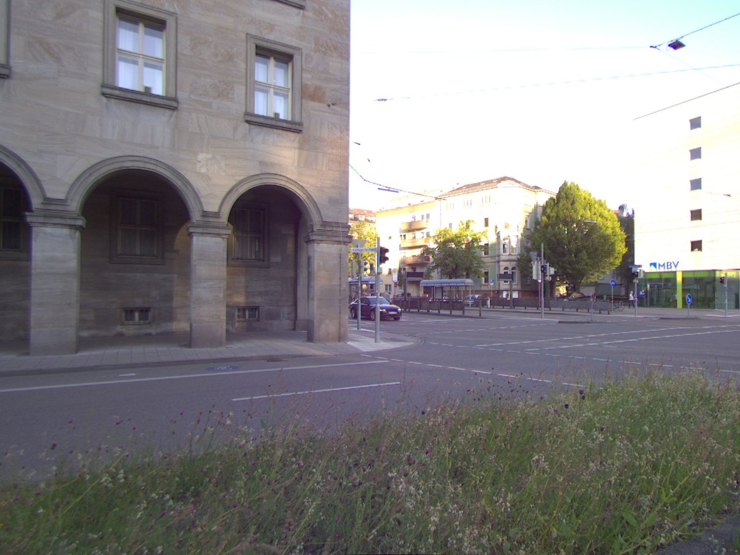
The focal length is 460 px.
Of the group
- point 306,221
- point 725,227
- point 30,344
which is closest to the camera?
point 30,344

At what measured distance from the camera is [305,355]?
12296 mm

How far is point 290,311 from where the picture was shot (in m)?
18.0

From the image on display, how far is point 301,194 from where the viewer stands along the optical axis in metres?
14.7

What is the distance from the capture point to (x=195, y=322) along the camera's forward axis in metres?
13.2

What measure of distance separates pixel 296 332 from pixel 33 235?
7.85m

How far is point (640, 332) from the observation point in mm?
16987

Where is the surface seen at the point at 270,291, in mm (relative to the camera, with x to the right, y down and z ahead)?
(-3793, 510, 17670)

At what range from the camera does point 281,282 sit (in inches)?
705

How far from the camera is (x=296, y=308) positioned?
58.9ft

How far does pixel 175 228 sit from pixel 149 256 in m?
1.23

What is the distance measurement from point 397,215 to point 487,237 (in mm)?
19354

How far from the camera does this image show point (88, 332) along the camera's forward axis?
49.4 feet

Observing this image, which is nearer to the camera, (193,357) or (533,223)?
(193,357)

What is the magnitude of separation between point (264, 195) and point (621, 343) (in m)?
13.5

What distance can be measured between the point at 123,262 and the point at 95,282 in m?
1.00

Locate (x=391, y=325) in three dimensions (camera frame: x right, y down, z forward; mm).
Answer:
(1076, 2319, 23000)

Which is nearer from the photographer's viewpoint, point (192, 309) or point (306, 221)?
point (192, 309)

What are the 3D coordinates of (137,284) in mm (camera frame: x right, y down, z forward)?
(-7750, 232, 15693)

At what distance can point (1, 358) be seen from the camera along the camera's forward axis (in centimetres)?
1078

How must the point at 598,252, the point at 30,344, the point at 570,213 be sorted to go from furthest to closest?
the point at 598,252, the point at 570,213, the point at 30,344

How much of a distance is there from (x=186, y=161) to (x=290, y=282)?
6239 mm
